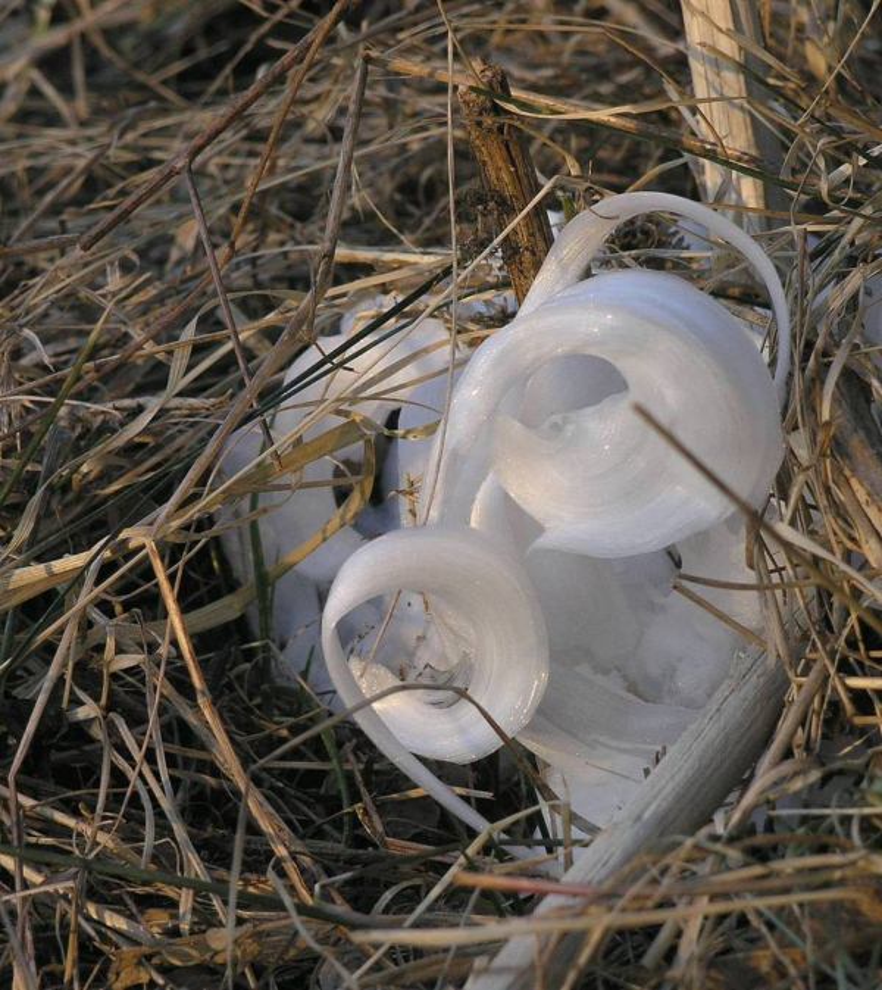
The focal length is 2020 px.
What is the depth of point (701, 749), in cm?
31.8
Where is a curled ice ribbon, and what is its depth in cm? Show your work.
Location: (569, 502)
Opposite edges: (419, 780), (723, 219)
Apparent size = √((723 - 419)² + (780 - 219)²) = 638 px
Physical size ≈ 10.2 cm
Depth = focal length · physical size / apparent size = 2020 · 10.2 / 638 = 32.3 cm
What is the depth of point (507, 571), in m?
0.321
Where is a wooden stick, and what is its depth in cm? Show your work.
Location: (506, 178)
Opposite edges: (479, 63), (524, 296)
Apparent size = √((524 - 479)² + (296 - 63)²) = 237 px
Physical size ≈ 4.3 cm
Depth = focal length · physical size / apparent size = 2020 · 4.3 / 237 = 36.6 cm
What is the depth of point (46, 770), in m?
0.369
